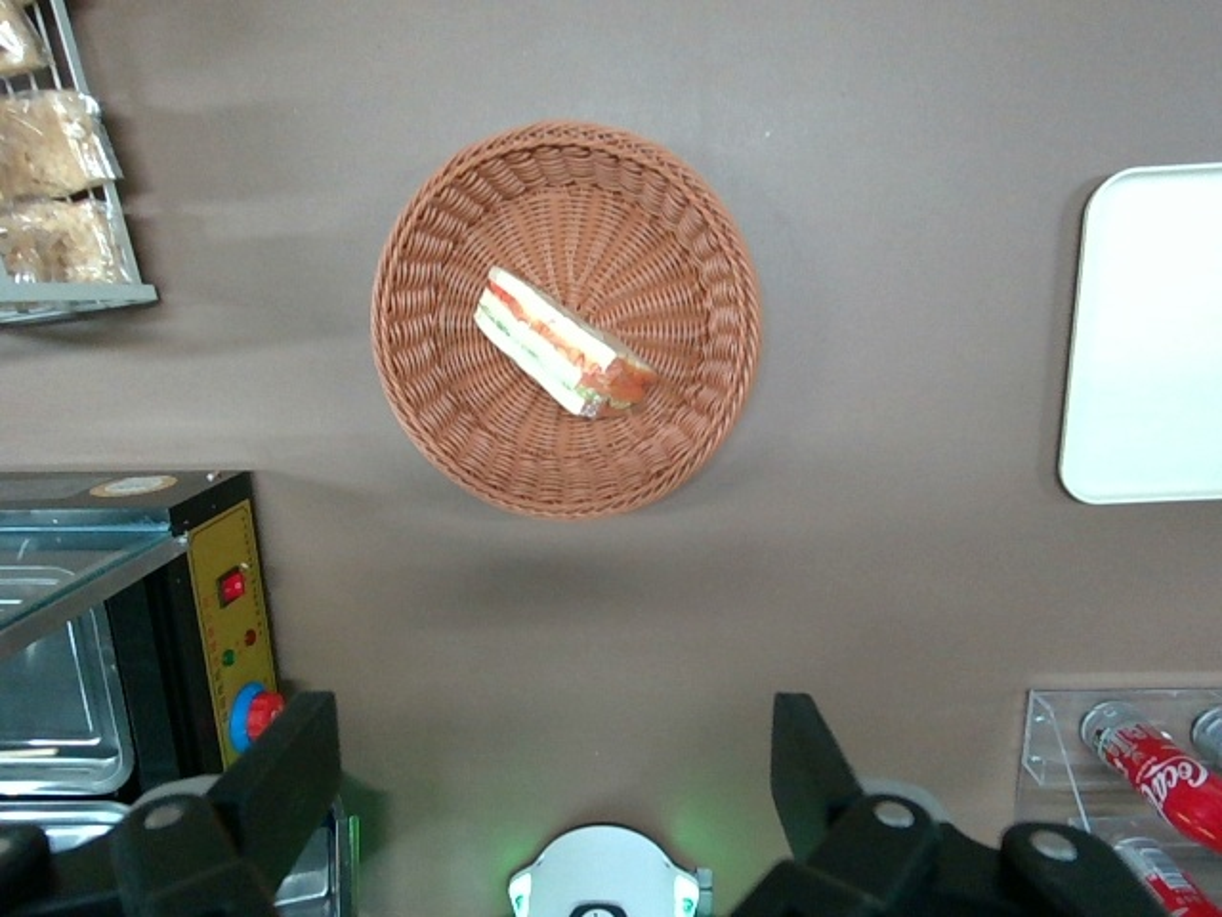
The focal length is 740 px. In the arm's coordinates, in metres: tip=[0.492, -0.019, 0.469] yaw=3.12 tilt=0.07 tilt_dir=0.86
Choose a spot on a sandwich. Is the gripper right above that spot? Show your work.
Sandwich: at (562, 341)
Going straight down, the gripper lands at: (623, 409)
Error right in the picture ≈ -0.040 m
Error up in the picture ≈ 0.060 m
Picture right, in the arm's axes = (cos(yaw), sin(yaw)) = (cos(3.12), sin(3.12)) = (-1.000, 0.022)
Picture up, in the arm's axes = (-sin(yaw), cos(yaw)) = (-0.022, -1.000)
Move = error right × picture right + error up × picture up = -0.040 × (-1.000, 0.022) + 0.060 × (-0.022, -1.000) = (0.039, -0.061) m
New position = tip + move = (0.492, -0.019) + (0.039, -0.061) = (0.531, -0.080) m
Distance to move = √(0.039² + (-0.061)²) = 0.072 m
Lined up (within 0.02 m)? 0.072 ≥ 0.02, so no
